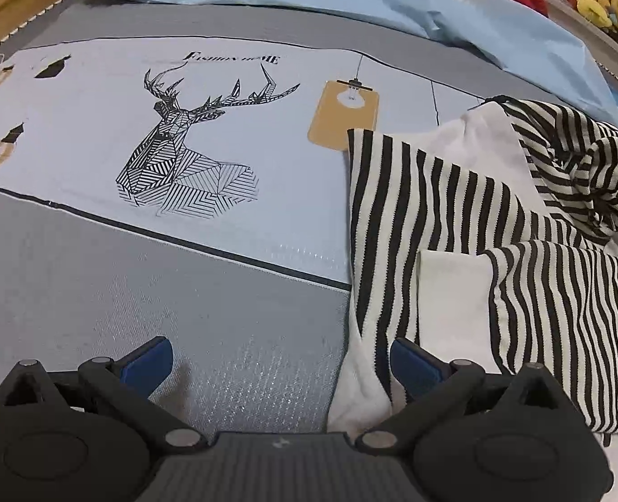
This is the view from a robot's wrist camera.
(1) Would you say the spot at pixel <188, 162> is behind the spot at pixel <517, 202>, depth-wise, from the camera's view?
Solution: Yes
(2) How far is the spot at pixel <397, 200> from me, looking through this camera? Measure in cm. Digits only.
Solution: 23.7
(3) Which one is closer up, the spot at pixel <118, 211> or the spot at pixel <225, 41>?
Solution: spot at pixel <118, 211>
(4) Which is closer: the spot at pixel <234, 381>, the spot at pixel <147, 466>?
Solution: spot at pixel <147, 466>
